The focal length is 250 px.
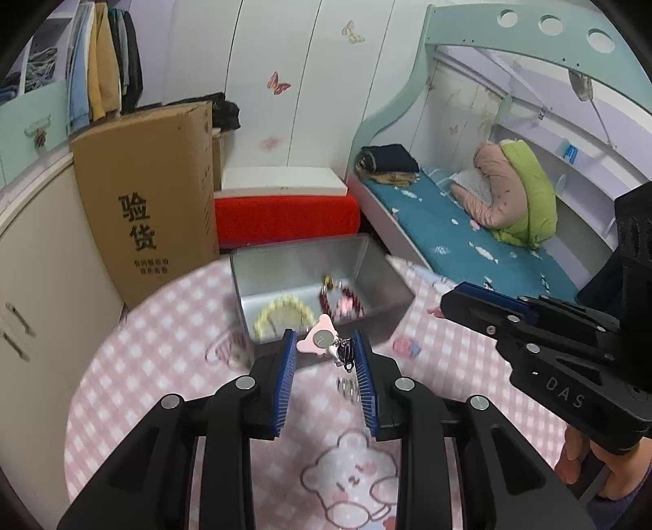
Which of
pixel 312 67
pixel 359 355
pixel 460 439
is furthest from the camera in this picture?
pixel 312 67

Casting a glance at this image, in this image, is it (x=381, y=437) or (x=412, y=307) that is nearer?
(x=381, y=437)

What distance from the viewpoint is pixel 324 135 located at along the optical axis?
4.406 ft

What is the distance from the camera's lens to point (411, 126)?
139.4 centimetres

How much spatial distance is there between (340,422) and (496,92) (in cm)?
224.7

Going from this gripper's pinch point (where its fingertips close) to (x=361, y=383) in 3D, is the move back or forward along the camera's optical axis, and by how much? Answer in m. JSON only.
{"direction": "back", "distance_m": 0.038}

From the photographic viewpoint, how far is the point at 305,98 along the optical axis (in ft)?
3.76

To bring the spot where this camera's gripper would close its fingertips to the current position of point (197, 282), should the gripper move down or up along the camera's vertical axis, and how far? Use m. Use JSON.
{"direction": "up", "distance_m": 0.024}

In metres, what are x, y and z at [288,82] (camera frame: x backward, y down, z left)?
(-1.052, -1.022, 0.210)

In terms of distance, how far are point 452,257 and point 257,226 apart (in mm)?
925

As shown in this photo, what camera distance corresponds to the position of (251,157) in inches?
51.81

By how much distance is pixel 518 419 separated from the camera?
0.624 feet

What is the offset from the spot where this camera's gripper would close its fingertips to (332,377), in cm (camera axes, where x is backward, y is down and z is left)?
(-8.6, 6.0, -0.5)

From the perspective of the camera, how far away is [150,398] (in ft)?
0.53

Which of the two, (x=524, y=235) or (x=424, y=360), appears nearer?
(x=424, y=360)

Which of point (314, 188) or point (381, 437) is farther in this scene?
point (314, 188)

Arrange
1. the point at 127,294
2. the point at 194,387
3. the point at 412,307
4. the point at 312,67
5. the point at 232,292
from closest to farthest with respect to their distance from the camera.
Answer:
the point at 194,387, the point at 232,292, the point at 412,307, the point at 127,294, the point at 312,67

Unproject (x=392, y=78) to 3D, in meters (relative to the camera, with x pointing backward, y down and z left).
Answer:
(-1.139, -1.162, -0.388)

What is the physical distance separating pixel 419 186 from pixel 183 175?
4.308ft

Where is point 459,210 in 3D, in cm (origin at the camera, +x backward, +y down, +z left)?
(-130.9, -36.8, -77.9)

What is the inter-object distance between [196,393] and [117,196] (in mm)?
748

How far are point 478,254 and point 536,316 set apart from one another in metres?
1.06

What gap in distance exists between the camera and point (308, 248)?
0.25 metres

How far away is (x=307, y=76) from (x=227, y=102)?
48.3cm

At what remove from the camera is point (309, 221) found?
4.291ft

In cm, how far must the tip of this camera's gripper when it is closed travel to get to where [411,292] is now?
11.4

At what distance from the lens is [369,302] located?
28.3 centimetres
